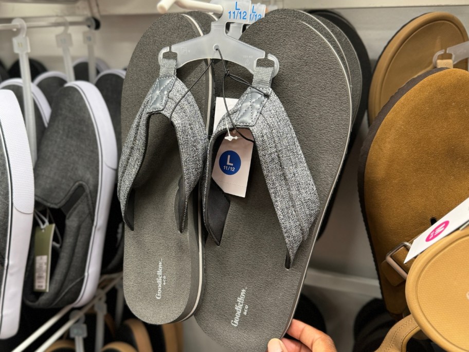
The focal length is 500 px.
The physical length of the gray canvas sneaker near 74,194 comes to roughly 10 in.
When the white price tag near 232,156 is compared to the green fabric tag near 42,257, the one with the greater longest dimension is the white price tag.
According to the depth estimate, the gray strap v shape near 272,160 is 17 in from the camera.
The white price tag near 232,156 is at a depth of 19 in.
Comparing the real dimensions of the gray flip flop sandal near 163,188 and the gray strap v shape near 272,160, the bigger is the gray flip flop sandal.
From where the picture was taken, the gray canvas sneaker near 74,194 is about 22 in away.
